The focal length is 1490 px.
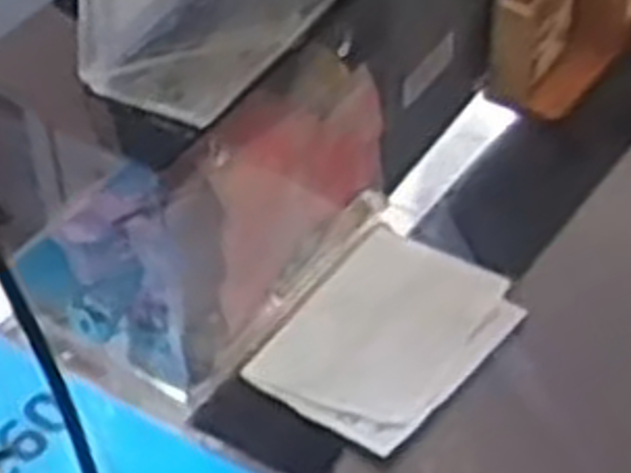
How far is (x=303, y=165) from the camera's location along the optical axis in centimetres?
64.1

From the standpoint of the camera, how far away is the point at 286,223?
2.132 feet

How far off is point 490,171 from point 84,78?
0.908 ft

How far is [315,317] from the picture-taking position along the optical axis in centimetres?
65.0

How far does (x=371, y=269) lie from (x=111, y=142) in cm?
14.4

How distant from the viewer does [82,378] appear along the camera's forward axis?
2.087ft

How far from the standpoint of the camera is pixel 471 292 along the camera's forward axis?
0.666m

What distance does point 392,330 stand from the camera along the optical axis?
0.651 metres

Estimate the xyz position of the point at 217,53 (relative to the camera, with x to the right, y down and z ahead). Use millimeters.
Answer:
(-37, -69, 566)

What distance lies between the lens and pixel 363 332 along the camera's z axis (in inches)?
25.60

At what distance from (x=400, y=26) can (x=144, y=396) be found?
197 mm

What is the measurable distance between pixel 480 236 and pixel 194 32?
9.59 inches

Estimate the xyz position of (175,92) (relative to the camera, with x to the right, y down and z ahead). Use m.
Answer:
(-0.051, -0.053, 0.553)

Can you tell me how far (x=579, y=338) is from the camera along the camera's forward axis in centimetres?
132.6

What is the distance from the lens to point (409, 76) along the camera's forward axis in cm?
68.4

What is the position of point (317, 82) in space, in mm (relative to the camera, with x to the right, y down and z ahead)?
(1, -66, 635)

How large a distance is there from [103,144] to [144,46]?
0.136 ft
